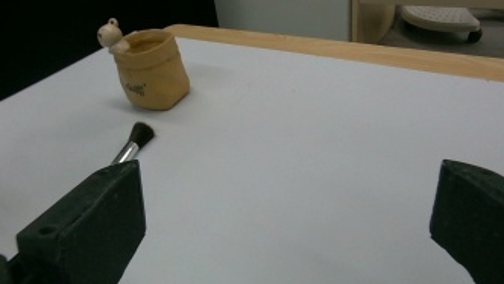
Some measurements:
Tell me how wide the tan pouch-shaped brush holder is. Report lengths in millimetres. ~78 mm
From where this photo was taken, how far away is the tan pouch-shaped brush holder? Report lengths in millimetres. ~379 mm
